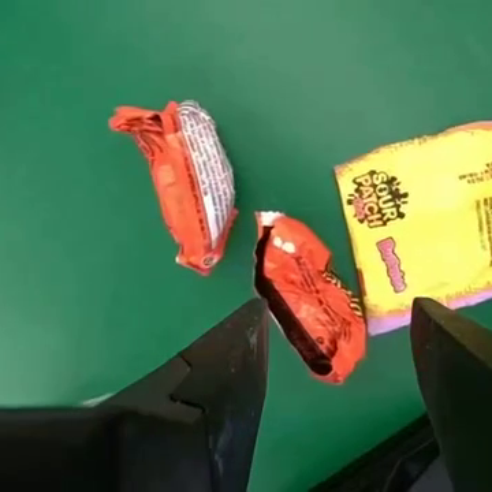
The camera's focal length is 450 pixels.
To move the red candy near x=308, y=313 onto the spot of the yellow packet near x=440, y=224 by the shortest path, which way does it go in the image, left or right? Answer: right
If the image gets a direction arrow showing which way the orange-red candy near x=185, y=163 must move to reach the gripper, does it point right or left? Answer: right
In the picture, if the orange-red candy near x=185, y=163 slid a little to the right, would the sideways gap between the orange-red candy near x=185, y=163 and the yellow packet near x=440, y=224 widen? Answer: no
